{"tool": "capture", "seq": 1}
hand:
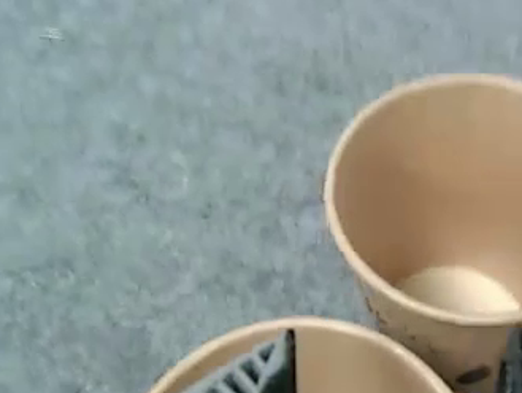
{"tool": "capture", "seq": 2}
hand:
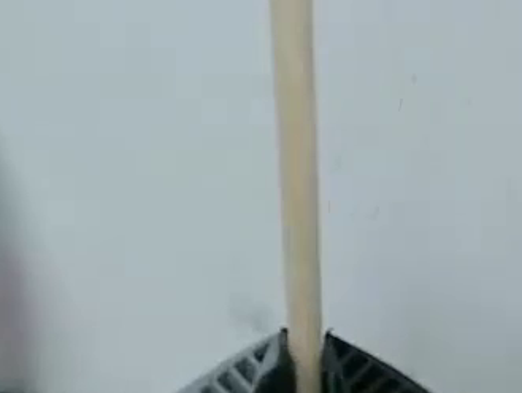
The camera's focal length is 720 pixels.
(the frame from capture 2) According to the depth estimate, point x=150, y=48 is 307 millimeters from the camera.
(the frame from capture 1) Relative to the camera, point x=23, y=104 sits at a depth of 289 millimeters.
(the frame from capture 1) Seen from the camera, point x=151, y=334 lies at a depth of 231 millimeters.
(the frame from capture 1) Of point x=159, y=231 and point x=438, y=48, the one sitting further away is point x=438, y=48.
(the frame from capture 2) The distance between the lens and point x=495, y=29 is 289 millimeters.
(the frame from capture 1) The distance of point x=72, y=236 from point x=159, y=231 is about 29 millimeters.
